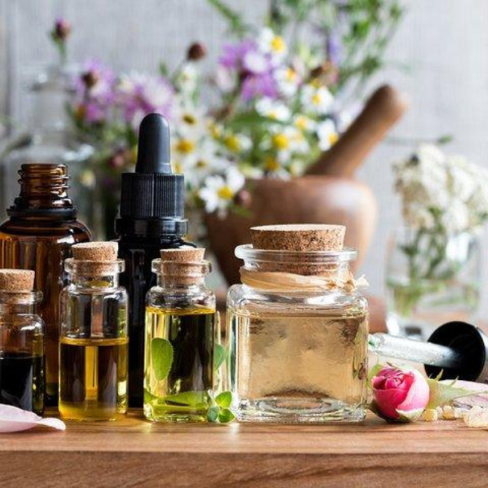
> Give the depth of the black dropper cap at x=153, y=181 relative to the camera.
About 58.1 cm
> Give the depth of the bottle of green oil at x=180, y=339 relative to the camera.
About 56.6 cm
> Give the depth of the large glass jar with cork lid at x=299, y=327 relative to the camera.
About 56.4 cm
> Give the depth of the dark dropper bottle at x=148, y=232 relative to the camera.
About 58.3 cm
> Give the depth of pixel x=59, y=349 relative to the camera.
About 57.0 cm
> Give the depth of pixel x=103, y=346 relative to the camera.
About 56.2 cm
